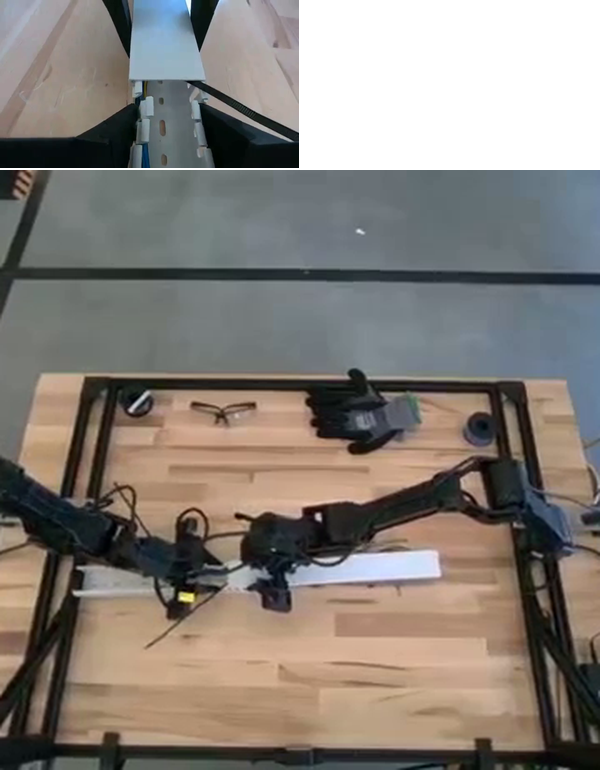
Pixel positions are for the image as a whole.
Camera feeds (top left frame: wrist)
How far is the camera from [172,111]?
0.456 ft

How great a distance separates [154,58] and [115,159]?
0.07 metres

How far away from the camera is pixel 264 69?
178 millimetres

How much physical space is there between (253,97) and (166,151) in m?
0.11

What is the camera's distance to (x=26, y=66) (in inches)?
5.77

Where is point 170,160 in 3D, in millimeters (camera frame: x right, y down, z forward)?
(16, 59, 118)

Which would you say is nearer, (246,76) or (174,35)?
(174,35)

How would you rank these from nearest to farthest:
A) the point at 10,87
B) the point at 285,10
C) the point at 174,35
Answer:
1. the point at 174,35
2. the point at 10,87
3. the point at 285,10

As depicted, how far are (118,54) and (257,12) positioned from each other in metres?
0.23

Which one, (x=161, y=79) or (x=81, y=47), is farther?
(x=81, y=47)

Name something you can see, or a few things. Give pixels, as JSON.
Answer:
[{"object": "cables", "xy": [146, 86]}]

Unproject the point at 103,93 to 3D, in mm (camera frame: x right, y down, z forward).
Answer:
(-44, 7, 141)

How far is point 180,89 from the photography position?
0.15 m

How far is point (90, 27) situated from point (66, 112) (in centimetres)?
11.0

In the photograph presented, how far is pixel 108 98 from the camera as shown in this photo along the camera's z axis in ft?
0.45

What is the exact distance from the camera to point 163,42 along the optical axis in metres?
0.11

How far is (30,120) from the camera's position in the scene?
0.398ft

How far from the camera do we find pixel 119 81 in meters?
0.15
